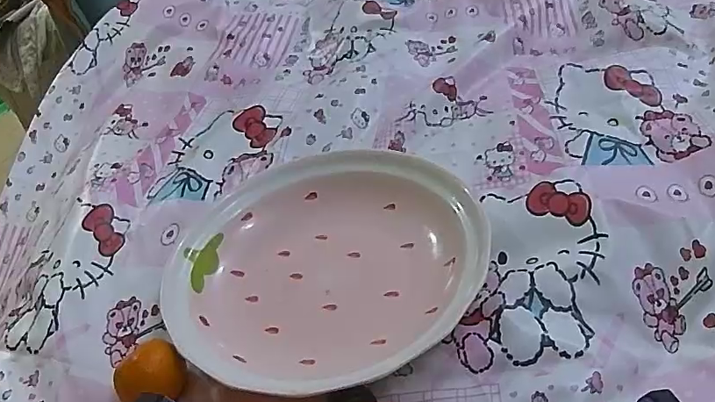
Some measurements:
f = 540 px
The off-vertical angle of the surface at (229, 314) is 62°.
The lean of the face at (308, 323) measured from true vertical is 83°.
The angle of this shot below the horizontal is 41°.
